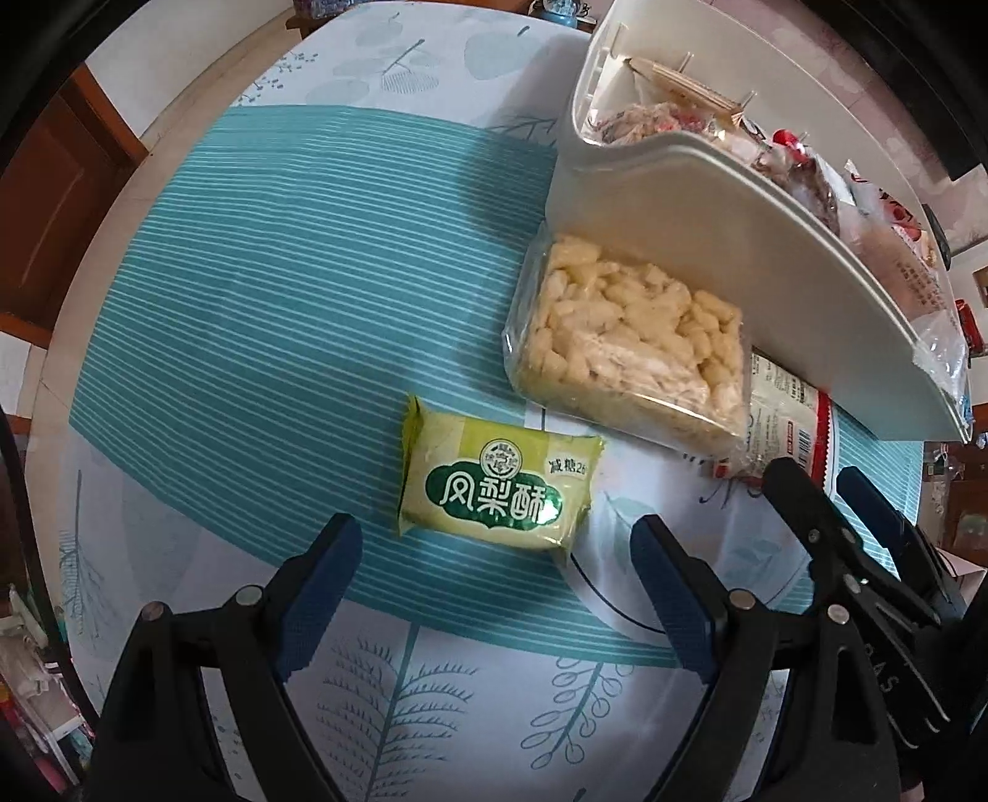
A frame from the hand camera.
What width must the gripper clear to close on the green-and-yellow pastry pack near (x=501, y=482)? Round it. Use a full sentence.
From the image, the width of the green-and-yellow pastry pack near (x=501, y=482) is estimated at 4 cm.
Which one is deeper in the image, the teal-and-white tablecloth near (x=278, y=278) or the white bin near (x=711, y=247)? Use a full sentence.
Of the white bin near (x=711, y=247) and the teal-and-white tablecloth near (x=278, y=278), the one with the larger depth is the teal-and-white tablecloth.
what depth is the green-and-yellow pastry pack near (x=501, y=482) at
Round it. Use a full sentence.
The distance between the lens and the green-and-yellow pastry pack near (x=501, y=482) is 12 cm.
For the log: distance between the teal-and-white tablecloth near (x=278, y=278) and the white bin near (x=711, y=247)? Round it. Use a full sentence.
The actual distance between the teal-and-white tablecloth near (x=278, y=278) and the white bin near (x=711, y=247) is close to 17 cm.
